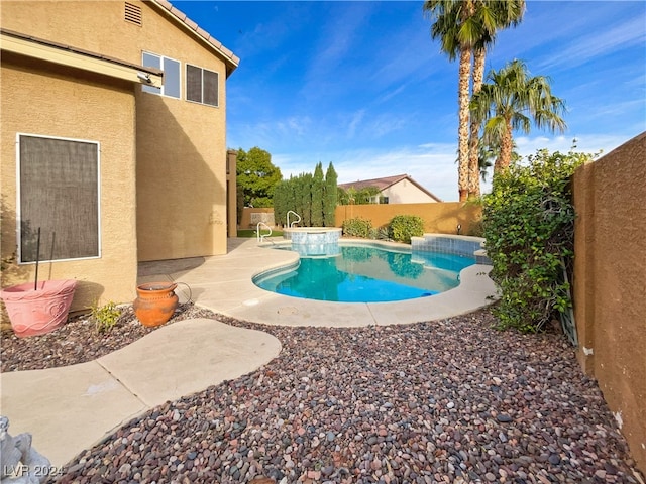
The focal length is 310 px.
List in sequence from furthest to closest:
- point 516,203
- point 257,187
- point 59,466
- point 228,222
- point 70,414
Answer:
point 257,187 > point 228,222 > point 516,203 > point 70,414 > point 59,466

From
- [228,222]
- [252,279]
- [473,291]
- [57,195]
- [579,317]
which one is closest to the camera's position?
[579,317]

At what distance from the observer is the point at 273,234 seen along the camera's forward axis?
23203 millimetres

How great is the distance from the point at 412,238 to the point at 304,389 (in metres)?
14.4

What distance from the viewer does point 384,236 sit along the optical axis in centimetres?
1945

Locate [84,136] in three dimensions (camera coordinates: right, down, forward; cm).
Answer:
(-372, -165, 487)

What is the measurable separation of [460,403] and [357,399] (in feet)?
2.89

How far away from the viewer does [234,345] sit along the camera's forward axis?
3.90m

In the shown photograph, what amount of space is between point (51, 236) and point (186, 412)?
154 inches

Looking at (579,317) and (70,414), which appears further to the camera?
(579,317)

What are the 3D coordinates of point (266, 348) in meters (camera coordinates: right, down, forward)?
(-0.69, 1.30, 3.82)

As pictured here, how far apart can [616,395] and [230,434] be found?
9.58ft

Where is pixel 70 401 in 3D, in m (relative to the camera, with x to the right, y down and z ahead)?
(-2.21, 1.40, 2.73)

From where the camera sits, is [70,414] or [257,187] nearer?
[70,414]

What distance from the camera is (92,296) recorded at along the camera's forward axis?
5.13m

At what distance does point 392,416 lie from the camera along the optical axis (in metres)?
2.54

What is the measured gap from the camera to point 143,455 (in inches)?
85.2

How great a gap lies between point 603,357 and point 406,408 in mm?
1764

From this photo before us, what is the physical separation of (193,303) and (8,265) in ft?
8.50

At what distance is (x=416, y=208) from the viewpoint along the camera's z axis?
61.2 feet

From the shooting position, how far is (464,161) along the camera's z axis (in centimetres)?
1555

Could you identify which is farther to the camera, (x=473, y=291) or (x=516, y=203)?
(x=473, y=291)

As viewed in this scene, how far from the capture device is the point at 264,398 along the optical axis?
2795 millimetres
